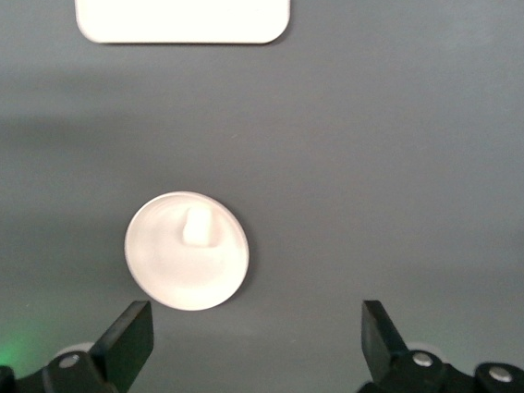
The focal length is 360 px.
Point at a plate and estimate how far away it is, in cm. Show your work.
Location: (162, 274)
Edges: (125, 251), (249, 251)
Span in pixels = 249 - 125 = 124 px
Actual span: about 20.0 cm
Depth = focal length * actual span / span in pixels = 360 * 20.0 / 124 = 58.1 cm
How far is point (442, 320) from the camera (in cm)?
57.8
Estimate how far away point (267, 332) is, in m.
0.609
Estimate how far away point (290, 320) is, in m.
0.600
